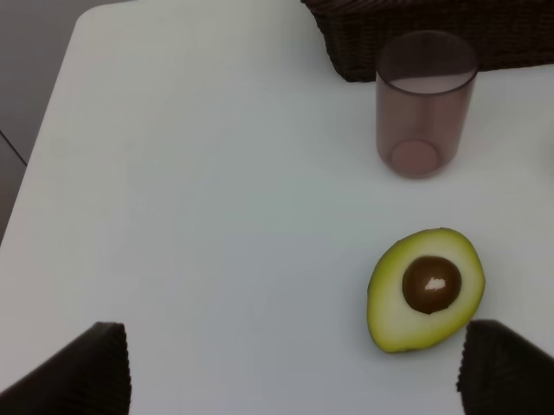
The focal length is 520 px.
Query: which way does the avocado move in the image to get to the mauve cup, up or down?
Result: up
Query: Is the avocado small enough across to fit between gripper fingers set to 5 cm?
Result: No
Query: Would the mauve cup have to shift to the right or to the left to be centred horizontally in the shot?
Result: left
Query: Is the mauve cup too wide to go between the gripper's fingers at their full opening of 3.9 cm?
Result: Yes
